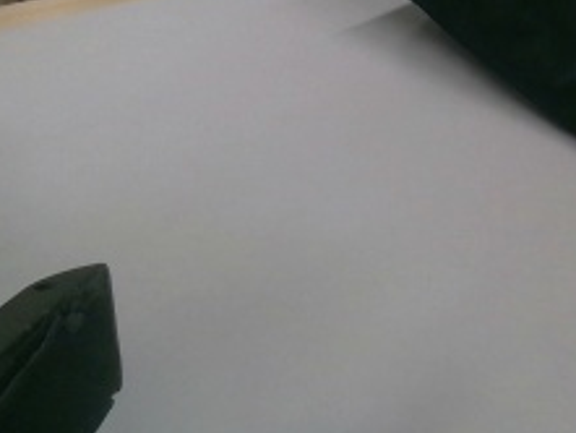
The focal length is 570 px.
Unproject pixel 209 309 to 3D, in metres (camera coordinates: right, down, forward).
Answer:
(-0.025, 0.030, 0.185)

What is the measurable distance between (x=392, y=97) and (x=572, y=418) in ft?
0.594

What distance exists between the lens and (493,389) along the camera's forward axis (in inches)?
6.29

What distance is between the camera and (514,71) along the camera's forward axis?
28.1cm

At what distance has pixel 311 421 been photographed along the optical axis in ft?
0.504

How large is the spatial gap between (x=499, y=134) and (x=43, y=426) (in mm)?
240

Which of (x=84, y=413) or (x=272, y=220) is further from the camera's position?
(x=272, y=220)

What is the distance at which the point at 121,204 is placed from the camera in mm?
226

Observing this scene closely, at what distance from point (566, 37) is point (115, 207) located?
0.224 meters

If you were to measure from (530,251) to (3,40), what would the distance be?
0.311m

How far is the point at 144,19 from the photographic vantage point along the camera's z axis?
1.192ft

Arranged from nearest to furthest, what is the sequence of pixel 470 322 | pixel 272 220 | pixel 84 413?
1. pixel 84 413
2. pixel 470 322
3. pixel 272 220

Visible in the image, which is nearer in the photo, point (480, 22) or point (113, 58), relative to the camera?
point (480, 22)

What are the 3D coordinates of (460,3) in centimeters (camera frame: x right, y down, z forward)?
(9.0, -11.0, 29.5)

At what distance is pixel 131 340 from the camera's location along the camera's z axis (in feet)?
0.578

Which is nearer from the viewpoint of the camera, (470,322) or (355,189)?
(470,322)

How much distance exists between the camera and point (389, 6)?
14.97 inches

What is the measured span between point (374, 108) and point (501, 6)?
0.083 metres

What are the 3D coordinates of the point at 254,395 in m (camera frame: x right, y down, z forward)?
(-0.010, 0.051, 0.160)

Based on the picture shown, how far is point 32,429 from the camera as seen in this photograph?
6.9 cm

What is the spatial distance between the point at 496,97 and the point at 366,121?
0.241 feet

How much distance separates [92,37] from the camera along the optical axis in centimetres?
34.4

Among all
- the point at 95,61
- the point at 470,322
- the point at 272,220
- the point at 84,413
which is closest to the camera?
the point at 84,413
